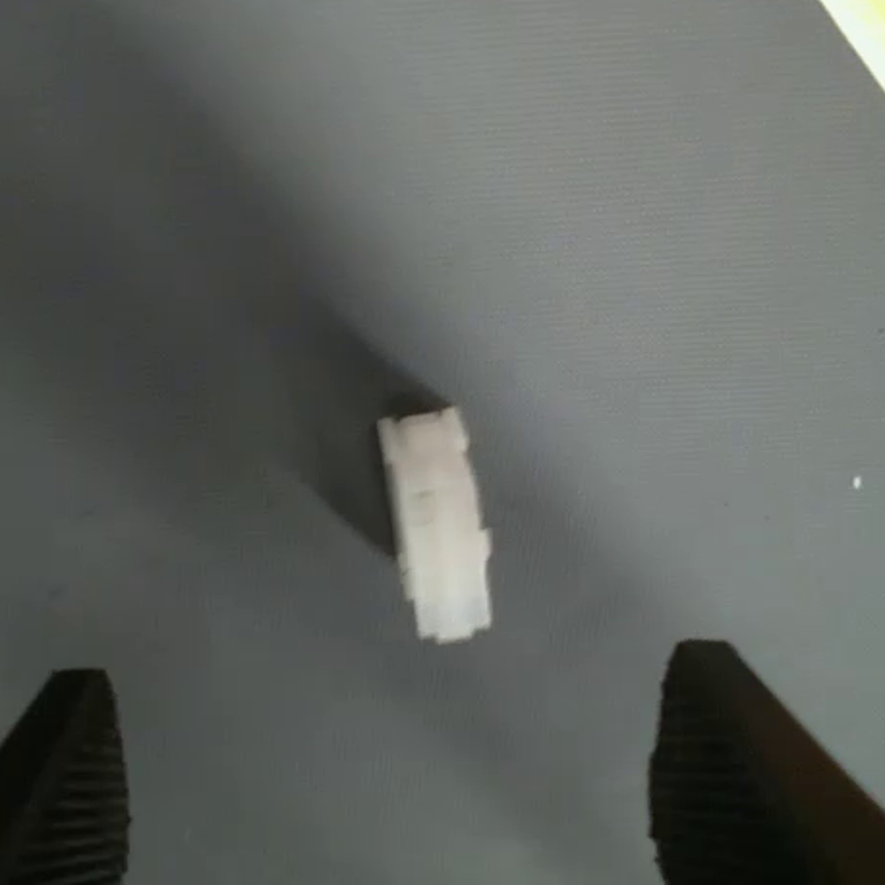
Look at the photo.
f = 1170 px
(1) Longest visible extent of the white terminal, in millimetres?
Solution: About 33 mm
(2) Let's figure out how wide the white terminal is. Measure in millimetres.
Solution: About 12 mm
